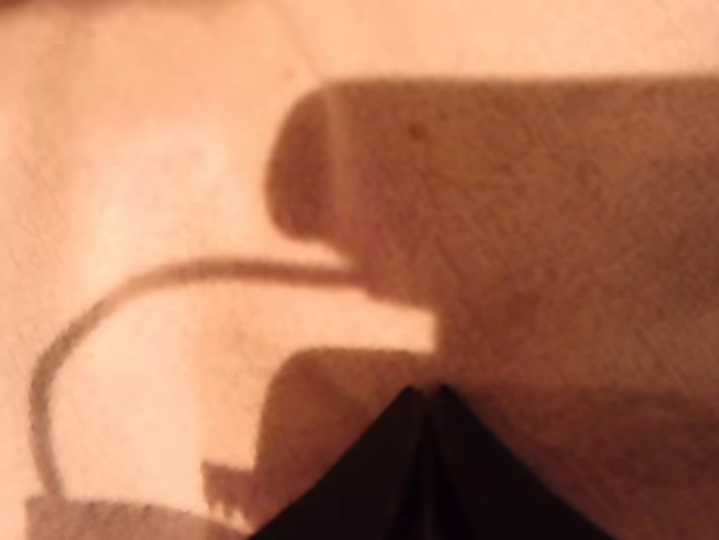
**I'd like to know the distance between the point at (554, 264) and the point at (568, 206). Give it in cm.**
About 0.9 cm.

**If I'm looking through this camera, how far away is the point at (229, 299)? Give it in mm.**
About 138 mm.

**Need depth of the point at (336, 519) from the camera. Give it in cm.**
About 8.9 cm.

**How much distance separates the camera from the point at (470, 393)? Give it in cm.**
About 12.2 cm.

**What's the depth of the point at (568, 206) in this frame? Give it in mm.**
About 120 mm.

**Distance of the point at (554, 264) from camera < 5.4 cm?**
Nope.

